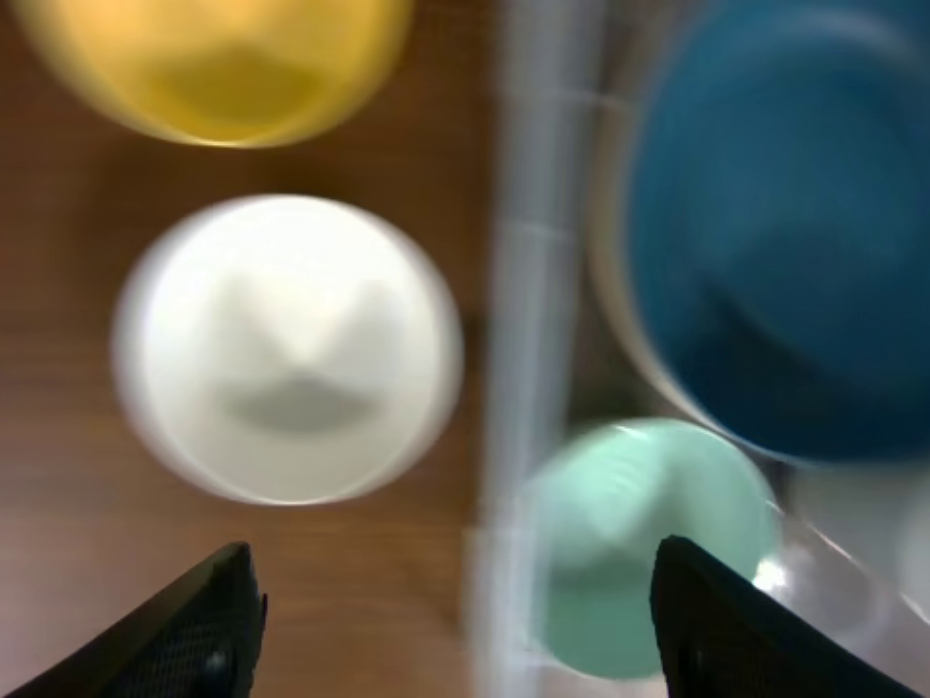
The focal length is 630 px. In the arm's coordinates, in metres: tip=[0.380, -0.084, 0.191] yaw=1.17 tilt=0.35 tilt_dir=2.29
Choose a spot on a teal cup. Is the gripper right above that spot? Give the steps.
Teal cup: at (648, 481)
Going straight down, the gripper lands at: (395, 366)
Gap right in the picture: about 0.125 m
Gap up in the picture: about -0.061 m
Picture right, in the arm's axes = (cos(yaw), sin(yaw)) = (cos(1.17), sin(1.17)) = (0.390, 0.921)
Picture up, in the arm's axes = (-sin(yaw), cos(yaw)) = (-0.921, 0.390)
Move = gap right * picture right + gap up * picture up = 0.125 * (0.390, 0.921) + (-0.061) * (-0.921, 0.390) = (0.105, 0.091) m
Goal = tip + move = (0.380, -0.084) + (0.105, 0.091) = (0.485, 0.007) m
Length of the move = sqrt(0.105^2 + 0.091^2) = 0.139 m
Lined up (within 0.02 m)? 0.139 >= 0.02, so no
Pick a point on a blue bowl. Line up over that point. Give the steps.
Blue bowl: at (855, 202)
Going straight down, the gripper lands at: (395, 366)
Gap right in the picture: about 0.209 m
Gap up in the picture: about 0.076 m
Picture right, in the arm's axes = (cos(yaw), sin(yaw)) = (cos(1.17), sin(1.17)) = (0.390, 0.921)
Picture up, in the arm's axes = (-sin(yaw), cos(yaw)) = (-0.921, 0.390)
Move = gap right * picture right + gap up * picture up = 0.209 * (0.390, 0.921) + 0.076 * (-0.921, 0.390) = (0.012, 0.222) m
Goal = tip + move = (0.380, -0.084) + (0.012, 0.222) = (0.392, 0.138) m
Length of the move = sqrt(0.012^2 + 0.222^2) = 0.222 m
Already lined up (within 0.02 m)? 0.222 >= 0.02, so no
